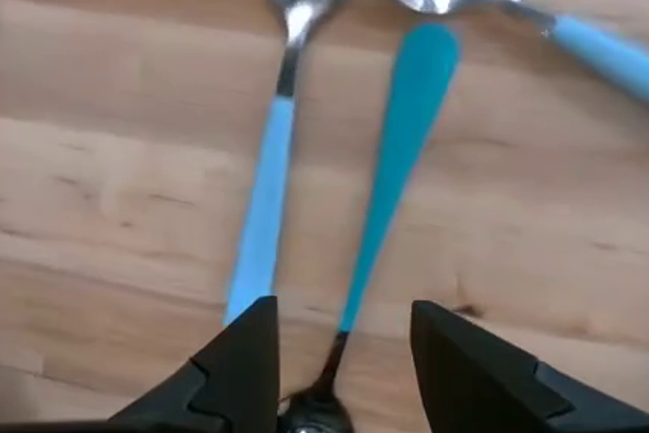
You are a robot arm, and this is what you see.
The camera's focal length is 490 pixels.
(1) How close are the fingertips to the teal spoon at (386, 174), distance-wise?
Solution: My estimate: 0.080m.
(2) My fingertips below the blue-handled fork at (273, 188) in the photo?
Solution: Yes.
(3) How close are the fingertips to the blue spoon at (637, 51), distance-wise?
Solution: My estimate: 0.131m.
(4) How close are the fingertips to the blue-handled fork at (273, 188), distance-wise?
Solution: My estimate: 0.085m.
